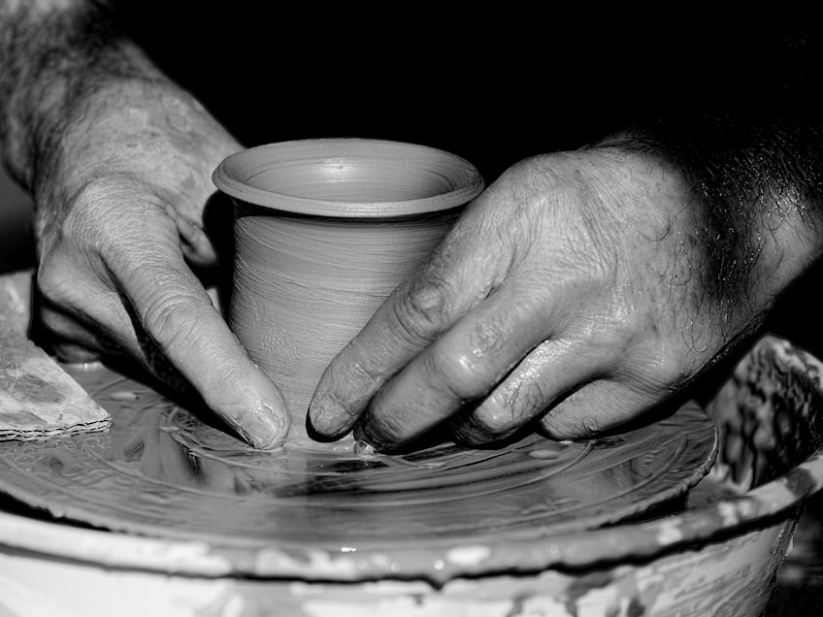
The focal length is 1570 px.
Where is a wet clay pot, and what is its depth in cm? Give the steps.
Location: (330, 243)
Endpoints: (251, 354), (403, 145)
Span in pixels = √((403 − 251)² + (354 − 145)²) = 258 px
Actual span ≈ 9.5 cm
Distance from the camera = focal length × actual span / span in pixels = 1570 × 9.5 / 258 = 57.8 cm
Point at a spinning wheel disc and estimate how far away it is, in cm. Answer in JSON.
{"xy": [338, 484], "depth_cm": 54.6}
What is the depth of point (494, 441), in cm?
57.2
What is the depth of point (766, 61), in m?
0.610
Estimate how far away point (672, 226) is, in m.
0.561
